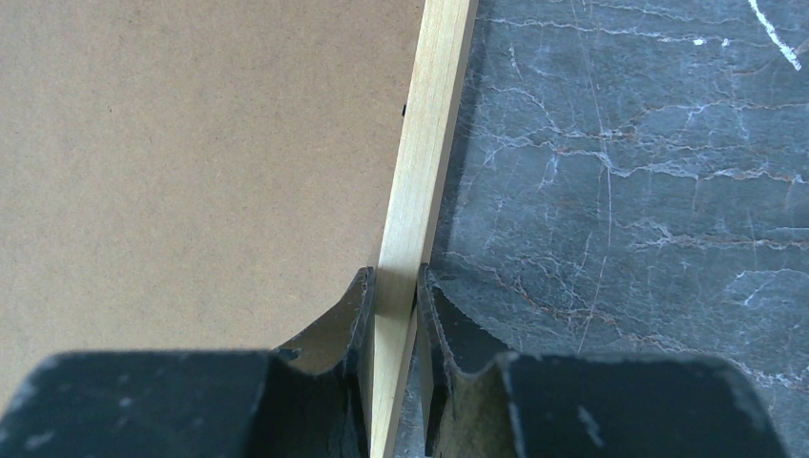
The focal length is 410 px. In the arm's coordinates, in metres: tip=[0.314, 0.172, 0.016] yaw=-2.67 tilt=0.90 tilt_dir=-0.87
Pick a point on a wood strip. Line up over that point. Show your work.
Wood strip: at (414, 167)
Going straight down, the gripper lands at: (398, 276)
Gap right in the picture ~ 0.007 m
Gap up in the picture ~ 0.039 m
Picture right, in the arm's axes = (cos(yaw), sin(yaw)) = (cos(-2.67), sin(-2.67)) = (-0.891, -0.454)
Picture up, in the arm's axes = (-sin(yaw), cos(yaw)) = (0.454, -0.891)
Move = gap right * picture right + gap up * picture up = 0.007 * (-0.891, -0.454) + 0.039 * (0.454, -0.891) = (0.011, -0.038) m
New position = tip + move = (0.314, 0.172) + (0.011, -0.038) = (0.325, 0.134) m
Length of the move = sqrt(0.011**2 + (-0.038)**2) = 0.040 m
Lined up already (within 0.02 m)? 0.040 >= 0.02, so no
